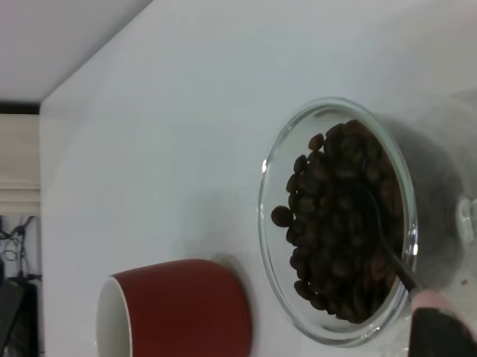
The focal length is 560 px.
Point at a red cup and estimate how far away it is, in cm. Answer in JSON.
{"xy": [174, 320], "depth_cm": 35.9}
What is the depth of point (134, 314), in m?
0.346
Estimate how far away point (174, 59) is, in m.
0.497
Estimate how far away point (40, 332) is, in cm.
141.2
